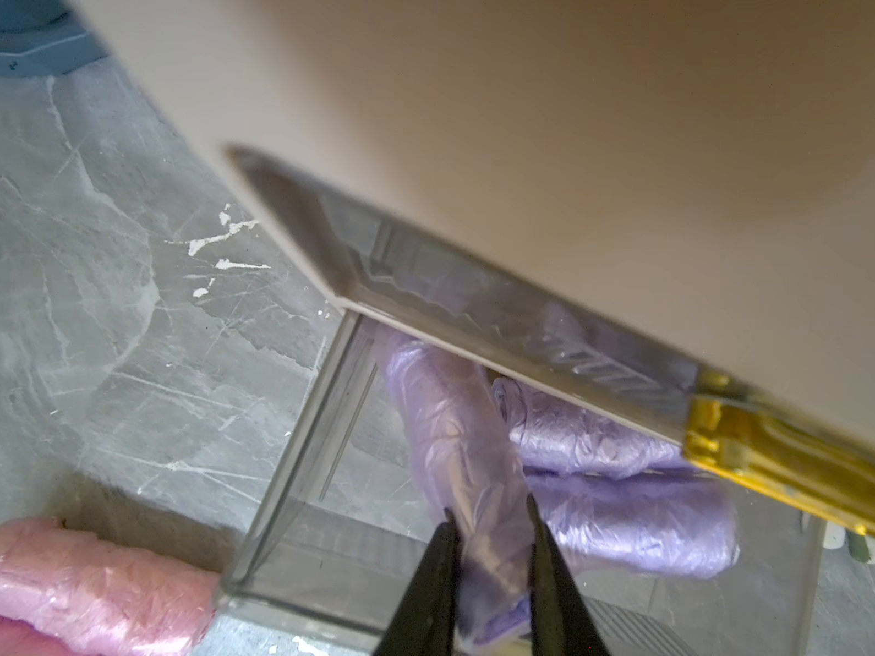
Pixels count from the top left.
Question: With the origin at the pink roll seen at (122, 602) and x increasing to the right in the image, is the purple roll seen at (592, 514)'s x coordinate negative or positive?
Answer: positive

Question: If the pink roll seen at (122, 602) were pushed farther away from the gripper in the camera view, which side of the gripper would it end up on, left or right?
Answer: left

